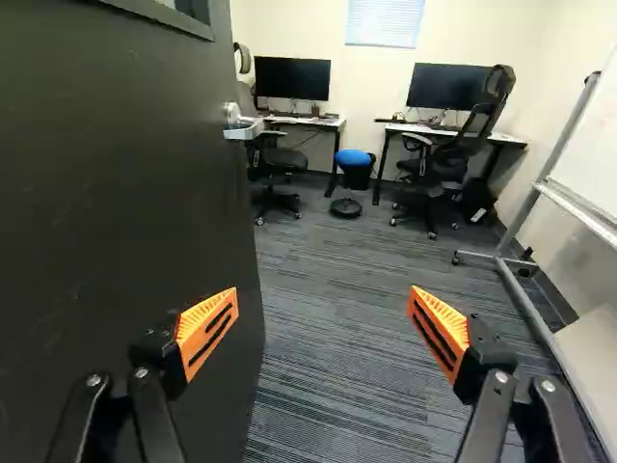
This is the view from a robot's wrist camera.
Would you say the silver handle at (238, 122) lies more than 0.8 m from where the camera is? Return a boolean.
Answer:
false
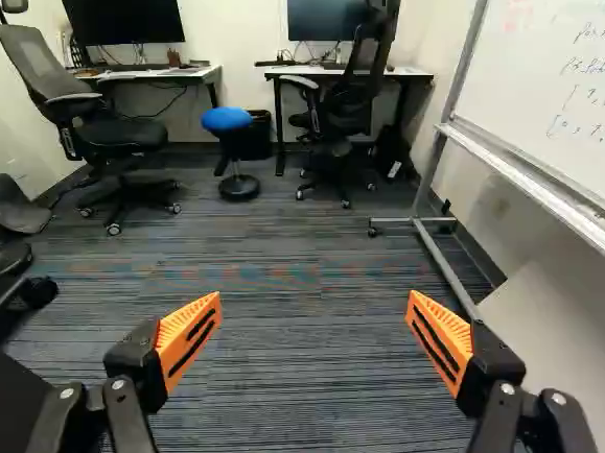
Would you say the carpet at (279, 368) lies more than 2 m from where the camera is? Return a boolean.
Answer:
false
